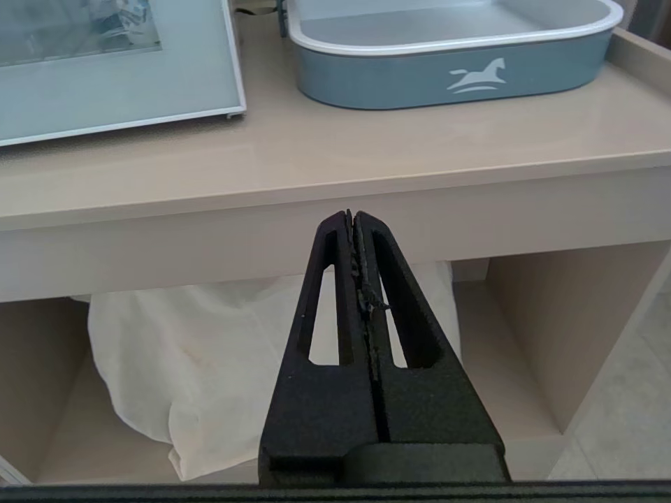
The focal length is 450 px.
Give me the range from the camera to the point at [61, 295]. Around 40.8 centimeters.
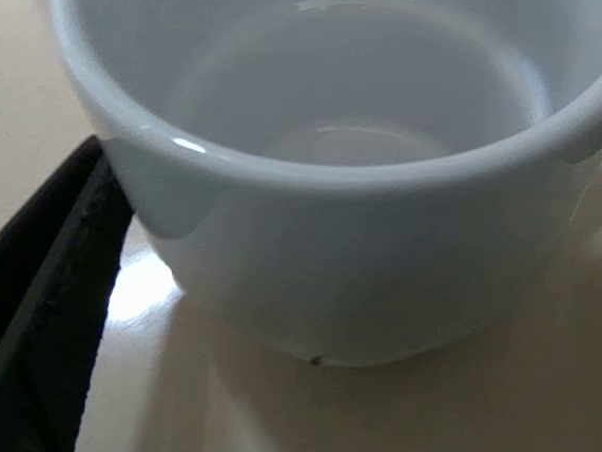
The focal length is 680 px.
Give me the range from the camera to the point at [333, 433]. Around 13.9 centimeters.
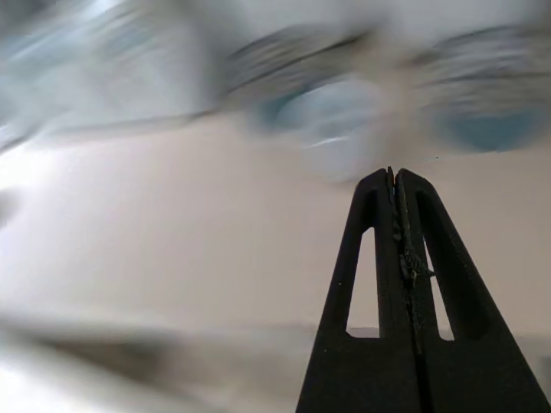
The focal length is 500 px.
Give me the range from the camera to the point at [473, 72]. Around 45.7 centimeters.
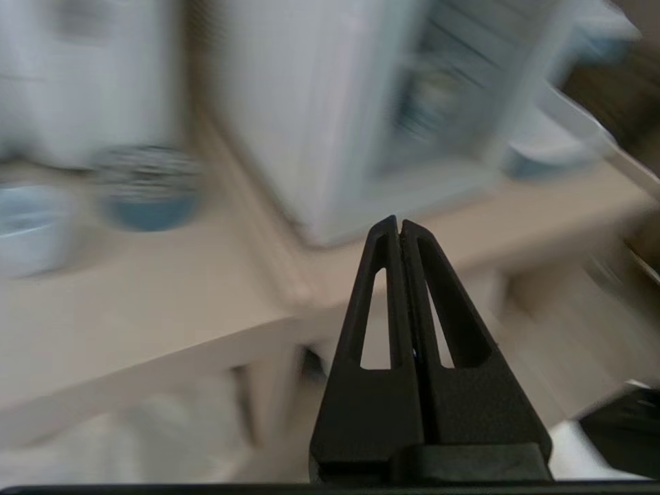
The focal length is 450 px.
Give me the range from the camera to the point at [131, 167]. Around 60.7 centimeters.
